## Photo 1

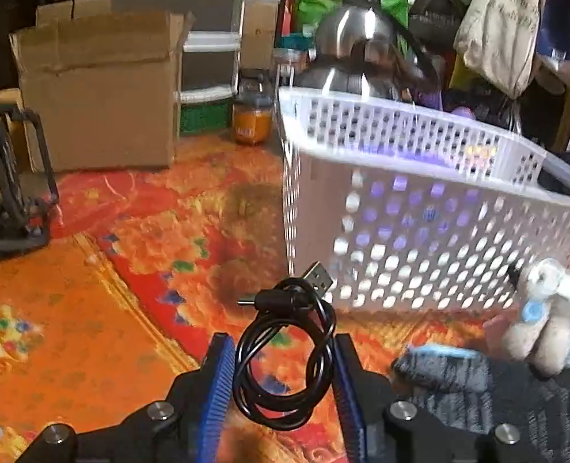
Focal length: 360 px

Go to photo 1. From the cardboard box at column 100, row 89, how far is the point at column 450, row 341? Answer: 44.1cm
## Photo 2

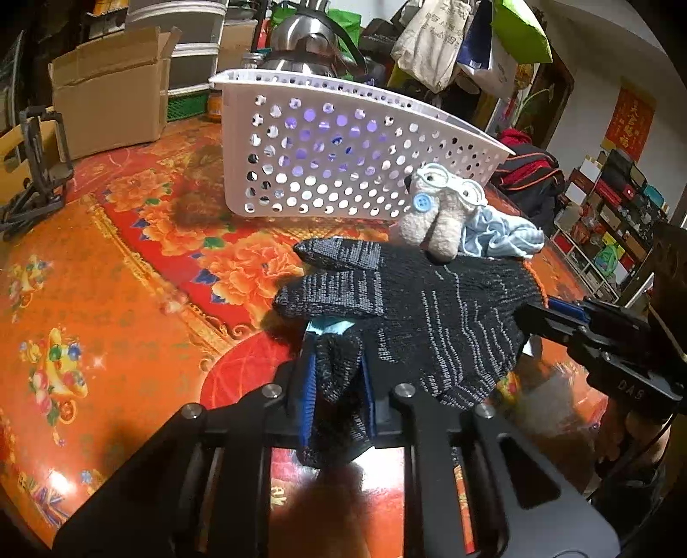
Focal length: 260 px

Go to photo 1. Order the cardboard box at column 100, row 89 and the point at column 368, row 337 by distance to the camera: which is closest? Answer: the point at column 368, row 337
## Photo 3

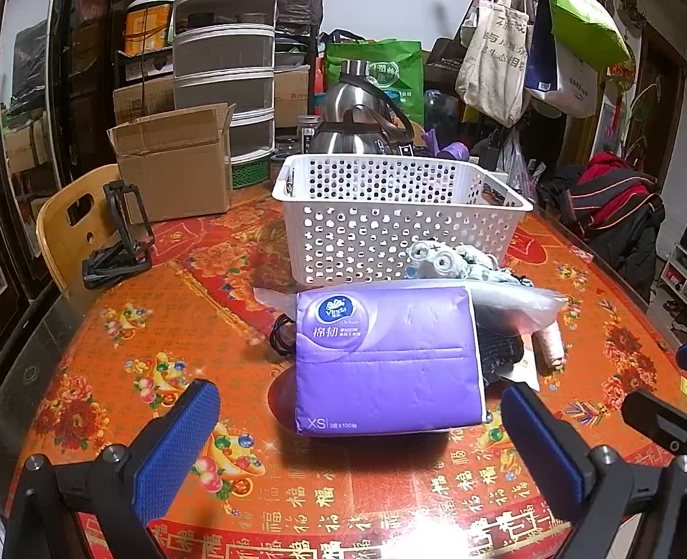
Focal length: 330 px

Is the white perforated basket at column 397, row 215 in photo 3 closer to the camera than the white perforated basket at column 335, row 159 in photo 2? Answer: no
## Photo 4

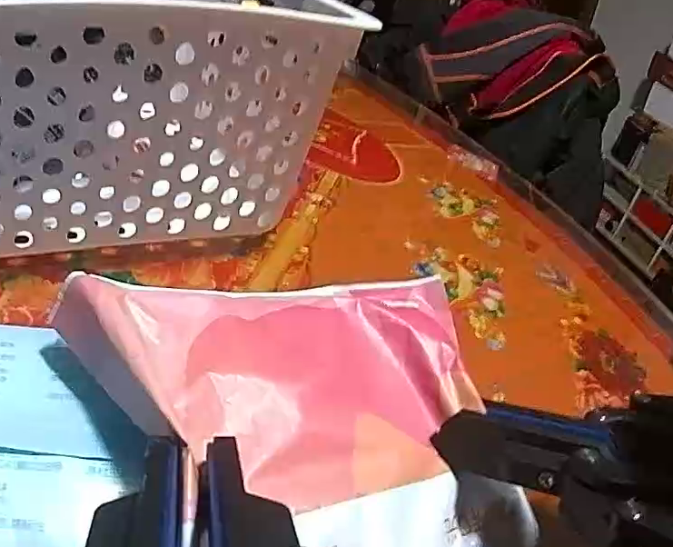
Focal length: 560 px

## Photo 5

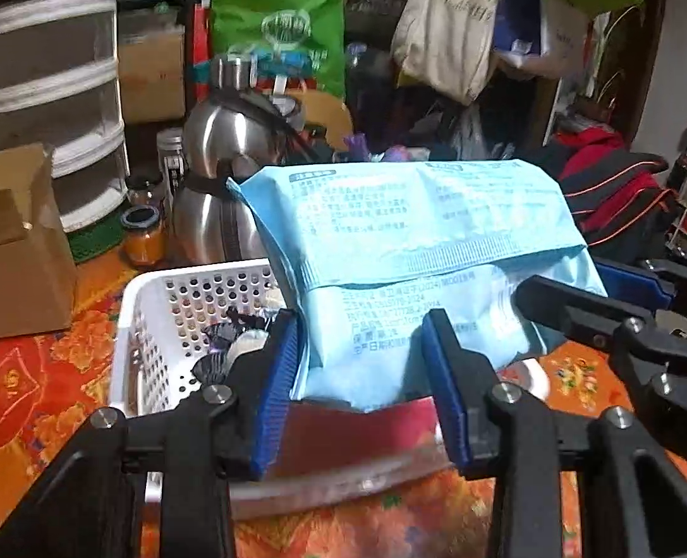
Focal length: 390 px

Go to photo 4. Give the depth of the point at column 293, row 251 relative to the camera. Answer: 29.3cm
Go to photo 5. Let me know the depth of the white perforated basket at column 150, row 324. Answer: 32.1cm
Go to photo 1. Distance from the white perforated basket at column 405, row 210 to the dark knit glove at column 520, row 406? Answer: 12.4cm
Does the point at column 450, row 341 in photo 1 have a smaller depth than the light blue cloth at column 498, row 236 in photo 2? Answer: no
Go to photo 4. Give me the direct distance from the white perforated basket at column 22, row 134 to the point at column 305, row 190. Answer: 20.3cm
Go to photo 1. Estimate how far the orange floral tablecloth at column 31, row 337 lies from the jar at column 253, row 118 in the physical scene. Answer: 41.9cm
